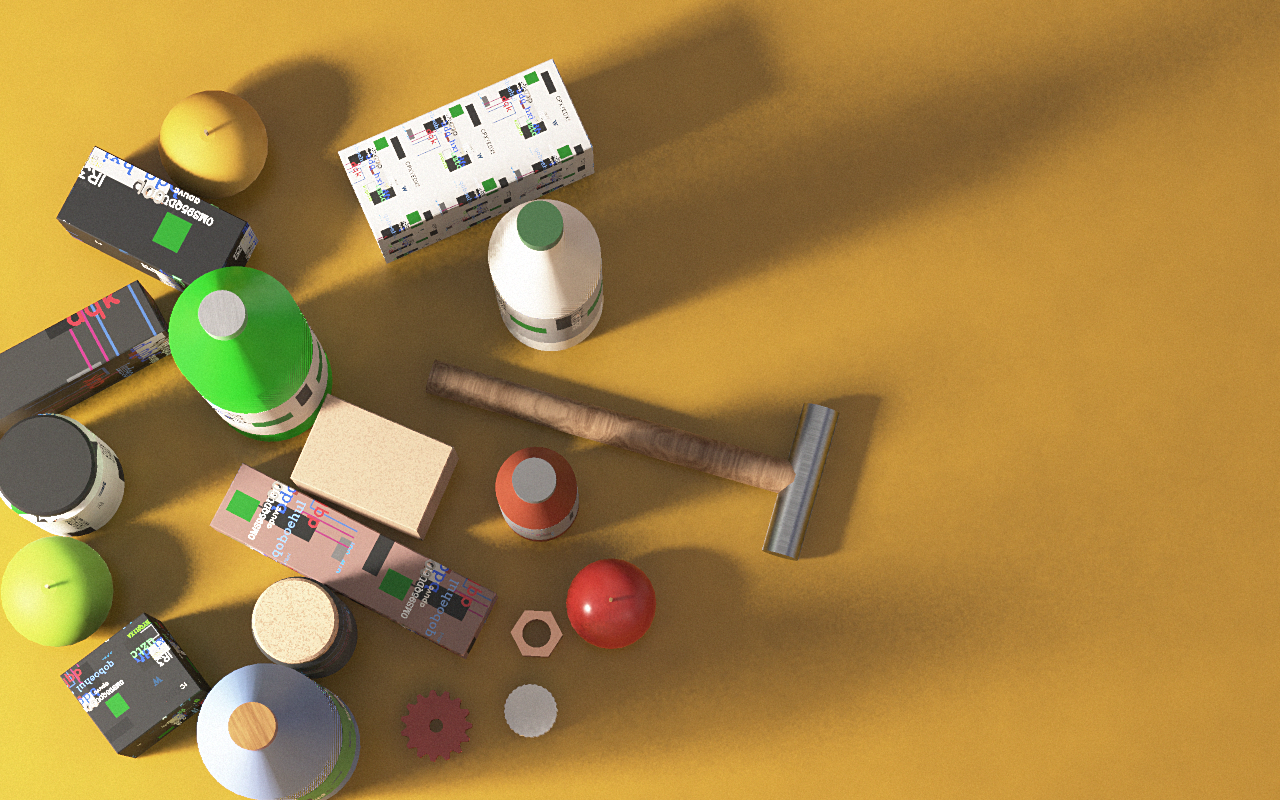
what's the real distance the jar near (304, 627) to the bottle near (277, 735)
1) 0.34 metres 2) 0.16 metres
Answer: 2)
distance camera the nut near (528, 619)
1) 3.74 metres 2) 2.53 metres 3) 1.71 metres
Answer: 2)
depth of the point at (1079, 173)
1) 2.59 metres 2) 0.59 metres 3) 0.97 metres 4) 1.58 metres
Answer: 1)
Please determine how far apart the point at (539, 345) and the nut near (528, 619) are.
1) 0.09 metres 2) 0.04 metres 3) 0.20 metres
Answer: 3)
